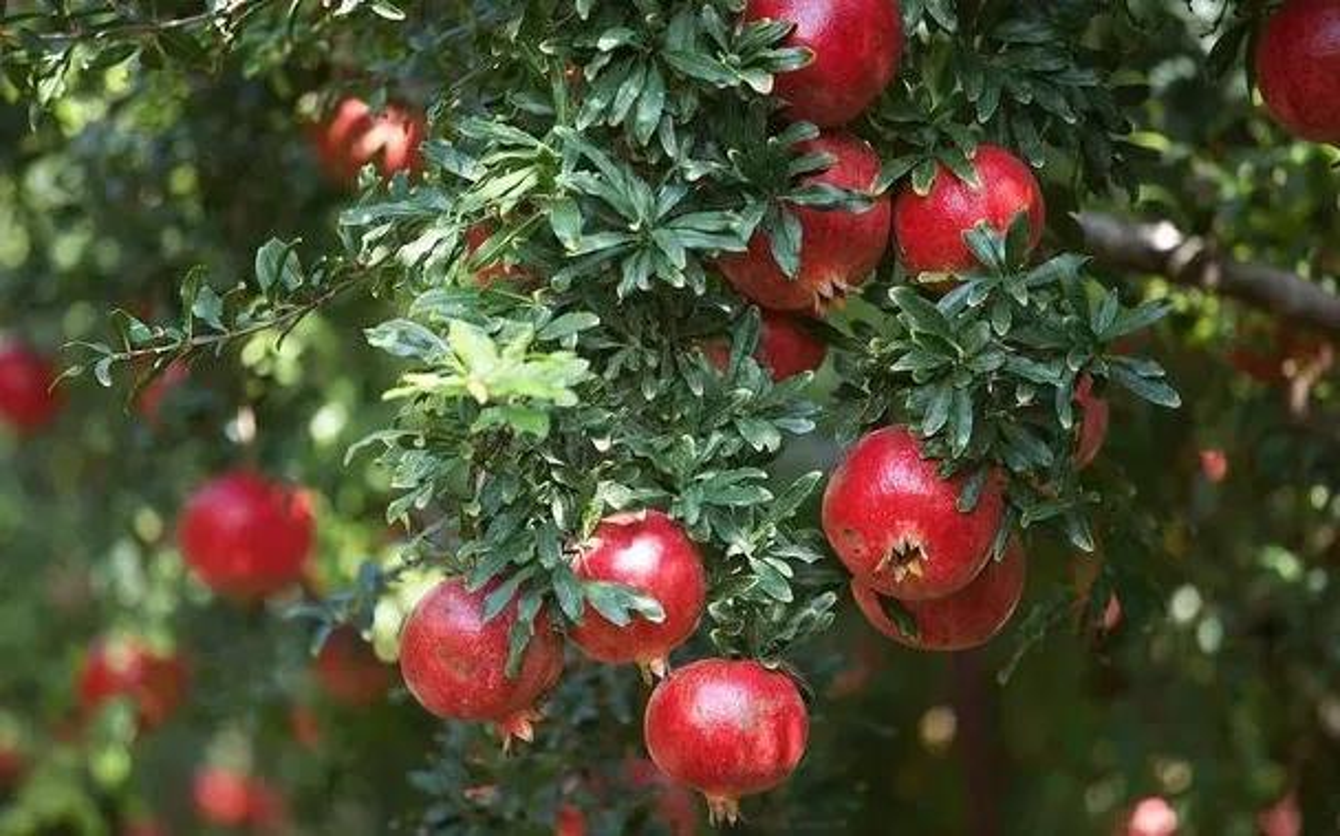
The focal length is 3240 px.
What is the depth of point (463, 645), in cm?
150.6
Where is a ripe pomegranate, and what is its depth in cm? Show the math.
Position in the image: (906, 519)
Edge pixels: (836, 470), (979, 570)
Apparent size = √((979 − 836)² + (570 − 470)²) = 174 px
Actual size ≈ 8.2 cm
Depth = focal length × actual size / apparent size = 3240 × 8.2 / 174 = 152.7 cm
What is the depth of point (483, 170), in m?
1.509
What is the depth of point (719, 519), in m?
1.504
